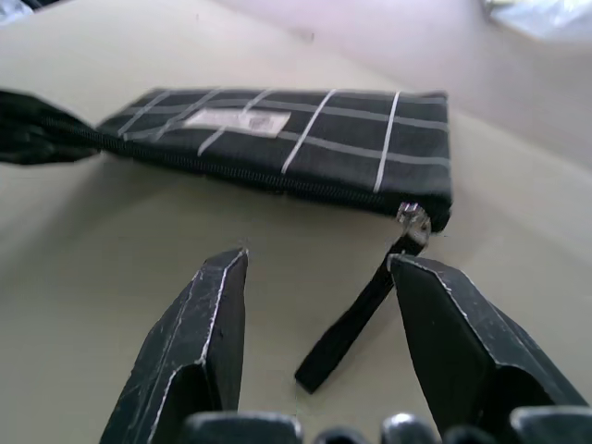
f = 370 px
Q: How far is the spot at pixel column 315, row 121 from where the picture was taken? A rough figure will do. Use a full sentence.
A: Relative to the camera, the spot at pixel column 315, row 121 sits at a depth of 176 millimetres.
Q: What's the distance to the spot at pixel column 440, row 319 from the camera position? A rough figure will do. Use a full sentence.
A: The picture puts the spot at pixel column 440, row 319 at a depth of 71 millimetres.
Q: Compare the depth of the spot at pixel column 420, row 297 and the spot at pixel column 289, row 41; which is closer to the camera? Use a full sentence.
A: Out of the spot at pixel column 420, row 297 and the spot at pixel column 289, row 41, closest to the camera is the spot at pixel column 420, row 297.
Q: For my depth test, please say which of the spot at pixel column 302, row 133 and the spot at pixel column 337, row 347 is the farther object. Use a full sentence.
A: In terms of distance to the camera, between the spot at pixel column 302, row 133 and the spot at pixel column 337, row 347 the larger belongs to the spot at pixel column 302, row 133.
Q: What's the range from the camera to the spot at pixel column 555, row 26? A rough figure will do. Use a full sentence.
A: The spot at pixel column 555, row 26 has a depth from the camera of 229 millimetres.
